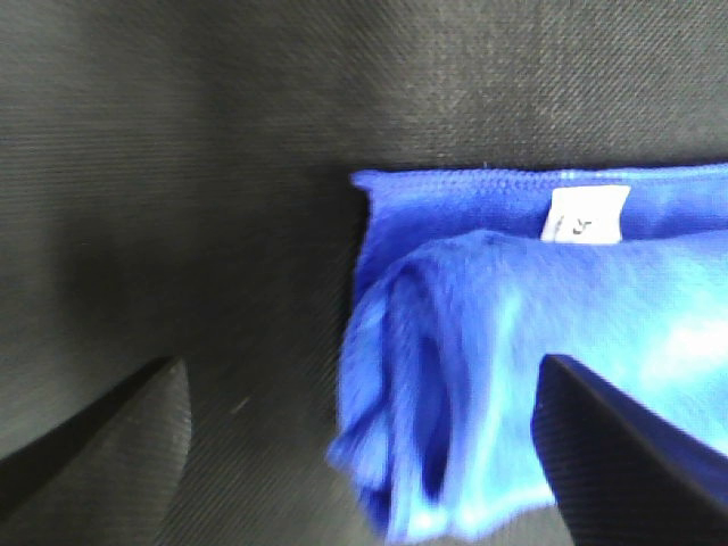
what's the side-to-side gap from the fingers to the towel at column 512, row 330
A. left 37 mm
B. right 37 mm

B

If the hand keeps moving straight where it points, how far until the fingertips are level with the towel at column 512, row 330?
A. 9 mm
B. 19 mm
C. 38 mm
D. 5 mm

B

